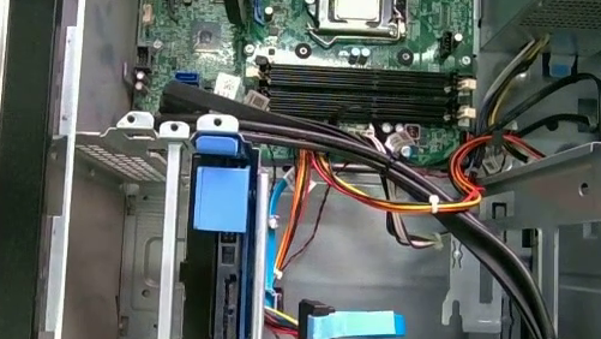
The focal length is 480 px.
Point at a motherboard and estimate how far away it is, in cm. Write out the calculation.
Pixel: (344, 29)
Endpoints: (138, 48), (474, 48)
Apparent size = 474 − 138 = 336 px
Actual size ≈ 24.3 cm
Depth = focal length × actual size / apparent size = 480 × 24.3 / 336 = 34.7 cm
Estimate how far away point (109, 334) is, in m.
0.310
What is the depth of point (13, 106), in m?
0.179
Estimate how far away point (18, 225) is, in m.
0.176
